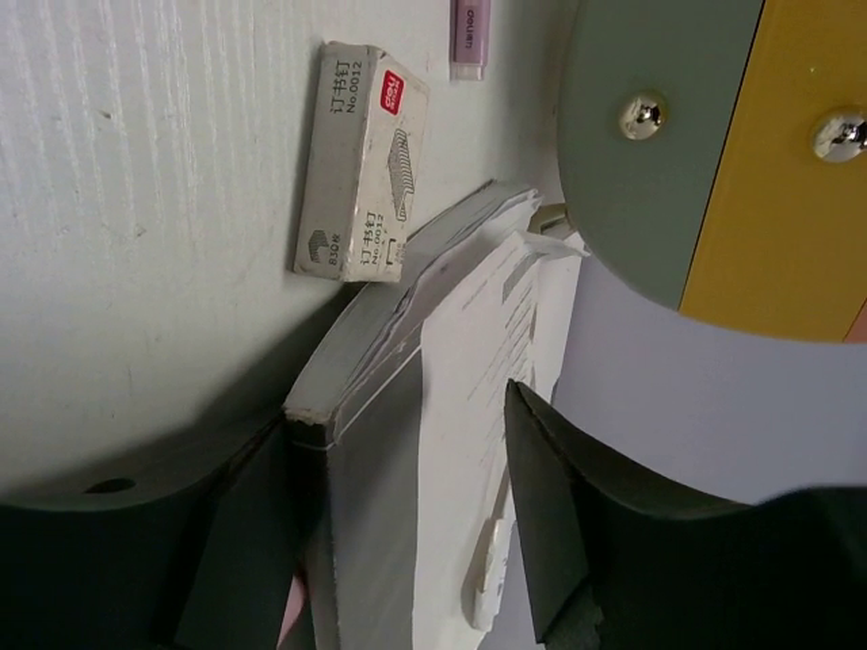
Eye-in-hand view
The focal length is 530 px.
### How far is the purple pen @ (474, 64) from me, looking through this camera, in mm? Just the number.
184

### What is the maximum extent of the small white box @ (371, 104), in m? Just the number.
0.053

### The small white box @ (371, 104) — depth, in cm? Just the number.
12.0

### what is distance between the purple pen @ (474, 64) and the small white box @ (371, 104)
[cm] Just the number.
8.2

